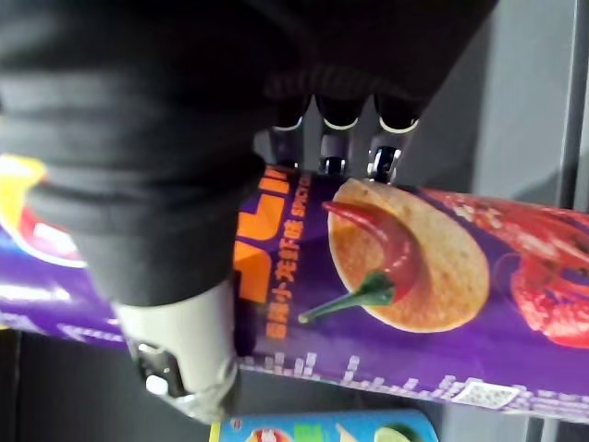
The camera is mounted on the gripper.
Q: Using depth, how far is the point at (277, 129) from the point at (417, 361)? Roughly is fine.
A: 10 centimeters
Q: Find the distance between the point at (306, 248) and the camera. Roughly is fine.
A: 9 centimeters
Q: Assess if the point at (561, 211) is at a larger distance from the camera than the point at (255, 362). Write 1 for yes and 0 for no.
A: 1
